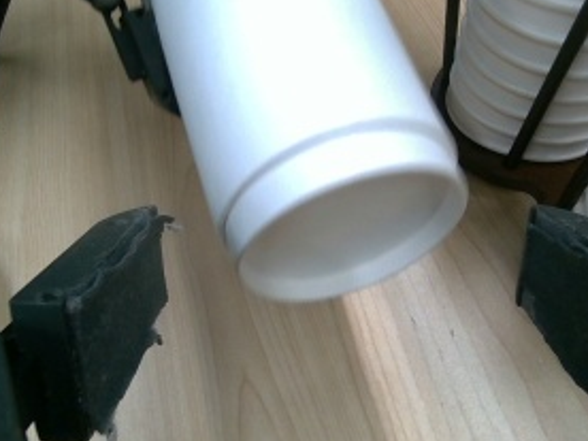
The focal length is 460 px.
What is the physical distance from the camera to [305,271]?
118 millimetres

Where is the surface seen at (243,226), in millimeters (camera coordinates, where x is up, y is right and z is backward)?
(-1, -11, -98)

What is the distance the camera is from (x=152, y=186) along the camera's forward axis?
268 mm

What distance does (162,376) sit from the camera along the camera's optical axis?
0.693 ft

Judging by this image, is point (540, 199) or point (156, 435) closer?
point (156, 435)

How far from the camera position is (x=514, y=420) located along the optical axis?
0.185 meters

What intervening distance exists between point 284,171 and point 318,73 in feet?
0.075

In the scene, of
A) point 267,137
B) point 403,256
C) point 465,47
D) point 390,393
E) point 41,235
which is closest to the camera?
point 267,137

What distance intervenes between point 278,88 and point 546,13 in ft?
0.420

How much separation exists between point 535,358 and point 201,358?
0.146 metres

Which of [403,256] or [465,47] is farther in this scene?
[465,47]

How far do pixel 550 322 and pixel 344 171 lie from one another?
48mm

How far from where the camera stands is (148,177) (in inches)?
10.68

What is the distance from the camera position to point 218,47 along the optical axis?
108 millimetres

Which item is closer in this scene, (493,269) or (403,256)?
(403,256)

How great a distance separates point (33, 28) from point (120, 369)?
0.378m

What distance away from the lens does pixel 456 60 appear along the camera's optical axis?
0.761 ft

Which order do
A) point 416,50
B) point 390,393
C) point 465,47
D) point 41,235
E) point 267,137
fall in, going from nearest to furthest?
point 267,137
point 390,393
point 465,47
point 41,235
point 416,50

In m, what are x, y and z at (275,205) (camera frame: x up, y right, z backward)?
(0.003, -0.004, -0.093)

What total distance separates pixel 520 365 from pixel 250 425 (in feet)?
0.383

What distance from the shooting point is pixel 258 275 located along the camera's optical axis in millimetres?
112

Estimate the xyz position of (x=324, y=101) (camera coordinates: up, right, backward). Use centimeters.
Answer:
(2.5, 0.6, -9.5)

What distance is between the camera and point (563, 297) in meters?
0.081
